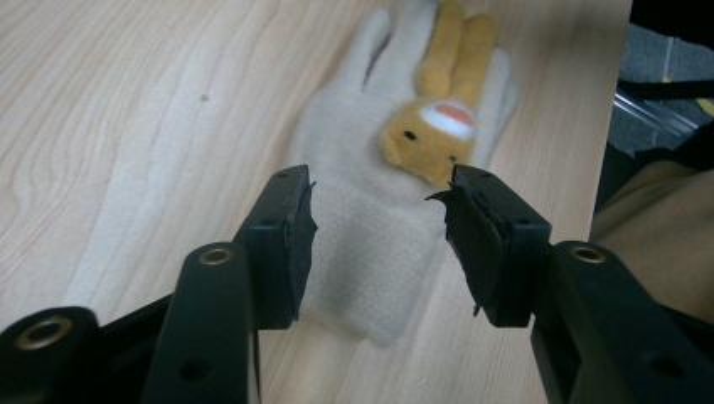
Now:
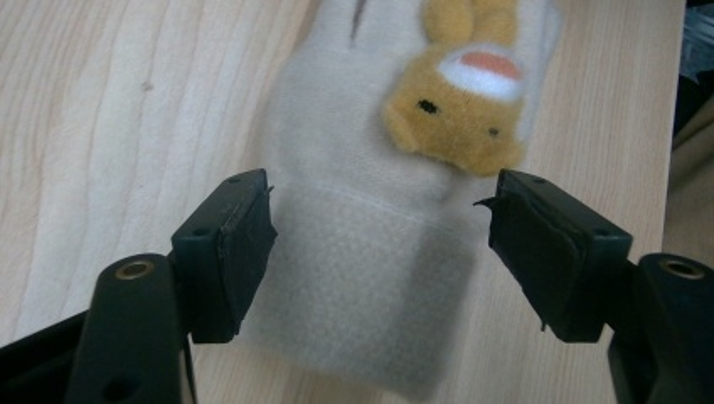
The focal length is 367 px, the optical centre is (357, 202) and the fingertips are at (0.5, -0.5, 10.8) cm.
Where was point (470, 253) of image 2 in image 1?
[430, 242]
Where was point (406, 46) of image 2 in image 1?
[401, 95]
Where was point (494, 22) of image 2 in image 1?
[464, 88]
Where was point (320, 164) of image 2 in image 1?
[331, 166]
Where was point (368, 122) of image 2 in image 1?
[369, 142]
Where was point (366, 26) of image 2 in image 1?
[374, 78]
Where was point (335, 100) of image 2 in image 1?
[347, 124]
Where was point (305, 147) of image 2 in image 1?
[322, 154]
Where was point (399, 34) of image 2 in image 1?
[397, 87]
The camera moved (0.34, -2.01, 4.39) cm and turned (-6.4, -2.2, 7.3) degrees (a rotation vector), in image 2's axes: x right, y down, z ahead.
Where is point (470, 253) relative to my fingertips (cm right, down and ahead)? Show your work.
Same point in image 1: (430, 242)
Lens distortion: small
Without the rotation = (430, 242) rotated by (6.4, 2.2, -7.3) degrees = (446, 191)
Parallax in y = 191 - 253 = -62 px
Pixels from centre = 191 - 202 = -11 px
Depth = (focal length * move down - pixels from centre * move ahead) / parallax = (367 * (-2.01) - (-11) * 4.39) / (-62) = (-737.67 - (-48.29)) / (-62) = -689.38 / (-62) = 11.1 cm
Right of the camera = (x - centre x) * depth / focal length = (470 - 357) * 11.1 / 367 = 3.4 cm
Down from the camera = (y - centre y) * depth / focal length = (253 - 202) * 11.1 / 367 = 1.5 cm
From the fingertips = (right, down, depth) - fingertips = (3.4, 1.5, 11.1) - (0.5, -0.5, 10.8) = (2.9, 2.0, 0.3) cm
Between the fingers? no
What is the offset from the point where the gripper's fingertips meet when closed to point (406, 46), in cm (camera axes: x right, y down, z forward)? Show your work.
Same point in image 1: (401, 95)
Lens distortion: small
Without the rotation = (401, 95) rotated by (6.4, 2.2, -7.3) degrees = (400, 42)
Parallax in x = 400 - 406 = -6 px, too small to triangulate
Depth ≈ 12.3 cm
Right of the camera = (x - centre x) * depth / focal length = (406 - 357) * 12.3 / 367 = 1.6 cm
Down from the camera = (y - centre y) * depth / focal length = (46 - 202) * 12.3 / 367 = -5.2 cm
From the fingertips = (right, down, depth) - fingertips = (1.6, -5.2, 12.3) - (0.5, -0.5, 10.8) = (1.1, -4.7, 1.5) cm
Between the fingers? no
